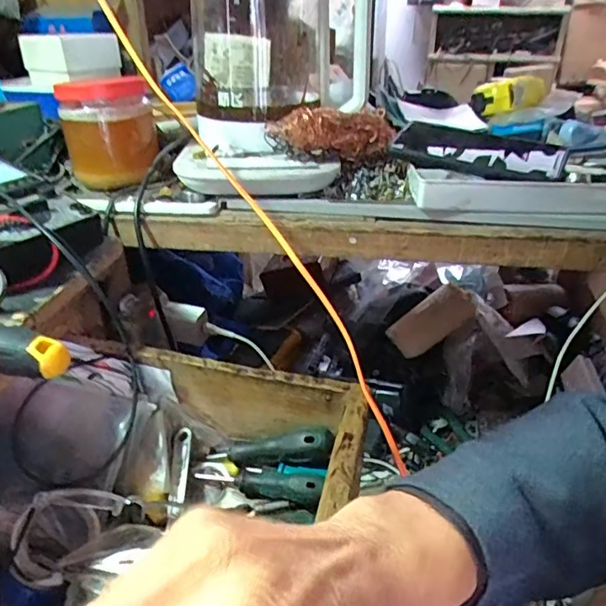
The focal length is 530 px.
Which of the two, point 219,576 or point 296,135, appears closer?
point 219,576

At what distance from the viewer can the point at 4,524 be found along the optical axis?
1.300ft

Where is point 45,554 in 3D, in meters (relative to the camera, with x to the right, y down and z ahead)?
(-0.199, 0.195, 0.411)

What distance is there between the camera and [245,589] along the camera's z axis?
0.155 meters

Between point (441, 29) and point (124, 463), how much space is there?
2215 millimetres

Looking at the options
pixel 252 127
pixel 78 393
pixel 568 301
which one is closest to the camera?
pixel 78 393

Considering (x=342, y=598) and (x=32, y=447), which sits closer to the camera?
(x=342, y=598)

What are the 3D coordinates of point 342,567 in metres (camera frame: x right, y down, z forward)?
(0.014, 0.096, 0.192)

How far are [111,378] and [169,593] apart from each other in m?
0.339

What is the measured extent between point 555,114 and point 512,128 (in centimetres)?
4.4

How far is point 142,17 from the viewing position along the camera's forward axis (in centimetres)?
94.4

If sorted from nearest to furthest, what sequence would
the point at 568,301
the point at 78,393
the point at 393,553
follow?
the point at 393,553, the point at 78,393, the point at 568,301

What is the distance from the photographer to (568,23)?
2.158m

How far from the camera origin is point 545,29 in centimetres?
234.7

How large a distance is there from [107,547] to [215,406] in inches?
5.59

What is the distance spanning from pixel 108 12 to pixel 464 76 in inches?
94.77

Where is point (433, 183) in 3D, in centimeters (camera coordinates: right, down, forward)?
(11.5, -10.6, 46.7)

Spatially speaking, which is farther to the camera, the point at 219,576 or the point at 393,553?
the point at 393,553

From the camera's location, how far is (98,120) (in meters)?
0.536

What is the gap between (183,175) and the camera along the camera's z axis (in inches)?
20.28

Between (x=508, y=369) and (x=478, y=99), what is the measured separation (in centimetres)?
37.6

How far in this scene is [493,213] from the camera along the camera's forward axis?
476mm

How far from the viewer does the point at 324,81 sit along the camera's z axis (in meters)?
0.557
